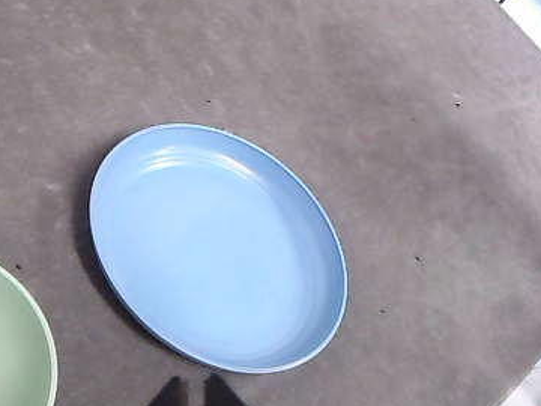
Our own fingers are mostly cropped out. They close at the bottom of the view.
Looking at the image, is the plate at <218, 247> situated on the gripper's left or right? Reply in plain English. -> Compared with the jaws, the plate at <218, 247> is off to the right.
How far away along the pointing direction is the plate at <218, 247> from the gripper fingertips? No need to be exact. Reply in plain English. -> In the pointing direction, the distance still to close between the jaws and the plate at <218, 247> is 0.35 m.
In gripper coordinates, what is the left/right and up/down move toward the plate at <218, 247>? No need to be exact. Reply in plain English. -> To line the gripper up with the plate at <218, 247> in its own frame, it should move 0.01 m right and 0.11 m down.
